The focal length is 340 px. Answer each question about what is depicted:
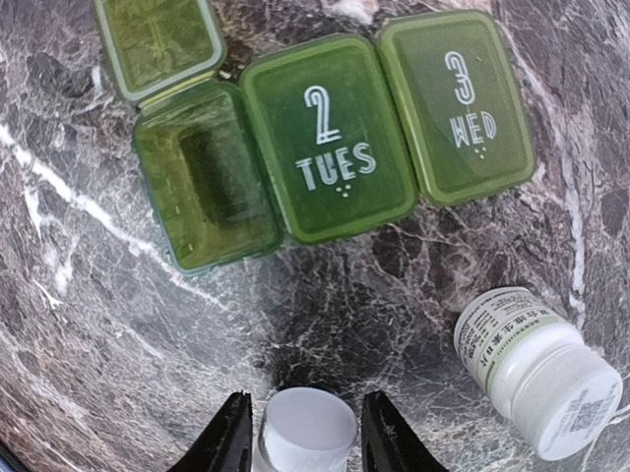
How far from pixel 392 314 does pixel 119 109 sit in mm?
106

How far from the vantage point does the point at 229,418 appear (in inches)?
3.03

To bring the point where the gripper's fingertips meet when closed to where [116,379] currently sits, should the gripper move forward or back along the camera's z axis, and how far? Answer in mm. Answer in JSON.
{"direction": "forward", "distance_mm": 21}

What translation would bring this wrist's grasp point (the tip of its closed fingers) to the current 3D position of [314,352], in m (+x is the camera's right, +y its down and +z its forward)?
(0.002, -0.015, 0.010)

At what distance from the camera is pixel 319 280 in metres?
0.10

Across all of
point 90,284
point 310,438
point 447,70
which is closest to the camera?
point 447,70

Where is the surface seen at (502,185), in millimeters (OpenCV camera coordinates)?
(42, -11, 64)

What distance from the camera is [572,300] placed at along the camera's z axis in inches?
3.66

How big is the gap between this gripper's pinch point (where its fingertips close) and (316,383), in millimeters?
14

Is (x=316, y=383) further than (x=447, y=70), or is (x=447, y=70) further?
(x=316, y=383)

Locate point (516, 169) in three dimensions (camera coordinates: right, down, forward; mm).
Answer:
(45, -14, 62)

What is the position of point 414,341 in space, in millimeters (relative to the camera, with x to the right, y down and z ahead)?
(35, 33, 100)

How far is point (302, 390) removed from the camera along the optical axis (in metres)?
0.10

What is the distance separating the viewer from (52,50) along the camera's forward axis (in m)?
0.09

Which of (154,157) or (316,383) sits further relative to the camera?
(316,383)

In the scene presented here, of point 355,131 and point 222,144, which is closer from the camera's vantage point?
point 355,131

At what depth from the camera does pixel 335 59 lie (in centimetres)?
6.0

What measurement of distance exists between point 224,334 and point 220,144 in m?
0.06

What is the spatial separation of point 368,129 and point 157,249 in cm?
7.3

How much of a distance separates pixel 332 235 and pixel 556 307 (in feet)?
0.29

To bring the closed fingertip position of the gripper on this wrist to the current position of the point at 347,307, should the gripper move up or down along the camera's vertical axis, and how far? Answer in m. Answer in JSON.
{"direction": "up", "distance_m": 0.031}

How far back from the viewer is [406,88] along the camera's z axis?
0.197 ft

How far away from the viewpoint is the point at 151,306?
0.10m

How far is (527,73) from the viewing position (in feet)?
0.26

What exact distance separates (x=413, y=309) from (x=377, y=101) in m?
0.06

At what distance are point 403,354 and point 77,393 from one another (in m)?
0.14

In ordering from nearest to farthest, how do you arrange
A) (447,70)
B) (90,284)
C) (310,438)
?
(447,70), (310,438), (90,284)
